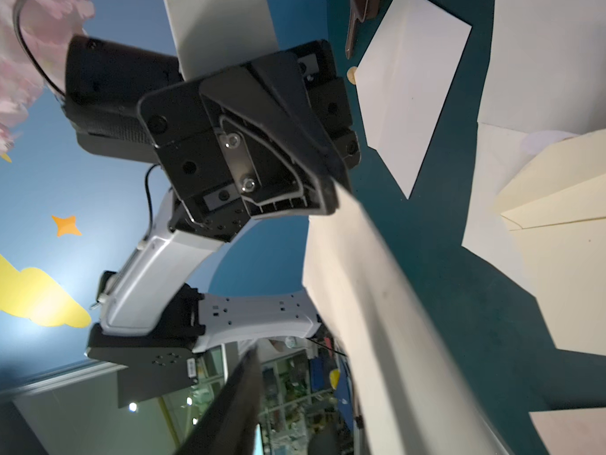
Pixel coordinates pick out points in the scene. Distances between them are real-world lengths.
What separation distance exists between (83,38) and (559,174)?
317 millimetres

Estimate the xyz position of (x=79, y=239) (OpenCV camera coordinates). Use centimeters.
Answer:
(-51.7, 2.1, 74.0)

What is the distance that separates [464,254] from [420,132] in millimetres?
147

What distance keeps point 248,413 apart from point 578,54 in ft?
0.857

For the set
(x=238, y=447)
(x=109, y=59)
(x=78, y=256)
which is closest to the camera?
(x=238, y=447)

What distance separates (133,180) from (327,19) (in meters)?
0.541

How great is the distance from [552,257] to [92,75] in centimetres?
33.9

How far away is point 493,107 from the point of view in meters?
0.246

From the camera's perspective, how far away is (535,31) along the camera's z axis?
0.647ft

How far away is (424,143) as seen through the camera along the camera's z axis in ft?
1.166

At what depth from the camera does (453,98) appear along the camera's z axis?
0.293m

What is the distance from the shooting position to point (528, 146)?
0.223m

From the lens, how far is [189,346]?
0.453 m

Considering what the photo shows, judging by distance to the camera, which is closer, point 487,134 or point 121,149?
point 121,149

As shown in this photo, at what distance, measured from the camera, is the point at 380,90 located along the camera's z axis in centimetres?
40.8

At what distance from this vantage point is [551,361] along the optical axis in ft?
0.820

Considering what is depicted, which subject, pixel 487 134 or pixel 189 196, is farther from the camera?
pixel 487 134

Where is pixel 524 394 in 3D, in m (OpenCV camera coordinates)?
(0.213, 0.148, 0.287)

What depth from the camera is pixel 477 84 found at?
260 mm

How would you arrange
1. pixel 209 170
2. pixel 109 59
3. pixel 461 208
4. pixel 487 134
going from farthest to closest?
pixel 461 208 > pixel 487 134 > pixel 109 59 > pixel 209 170

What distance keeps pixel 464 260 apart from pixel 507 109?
16.0 cm

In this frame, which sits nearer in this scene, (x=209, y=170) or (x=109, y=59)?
(x=209, y=170)

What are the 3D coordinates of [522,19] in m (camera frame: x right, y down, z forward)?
(0.167, -0.147, 0.205)
